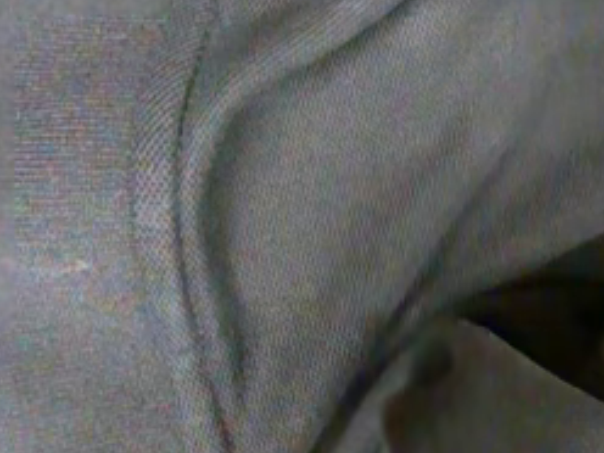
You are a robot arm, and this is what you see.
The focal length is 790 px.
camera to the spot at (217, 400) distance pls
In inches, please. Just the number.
6.7

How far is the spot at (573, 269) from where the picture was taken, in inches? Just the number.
7.0

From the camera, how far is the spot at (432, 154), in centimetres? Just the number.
16.6

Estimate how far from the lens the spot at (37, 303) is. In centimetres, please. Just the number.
16.3

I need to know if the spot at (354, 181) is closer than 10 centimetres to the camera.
No

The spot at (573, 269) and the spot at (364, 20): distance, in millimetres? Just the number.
74

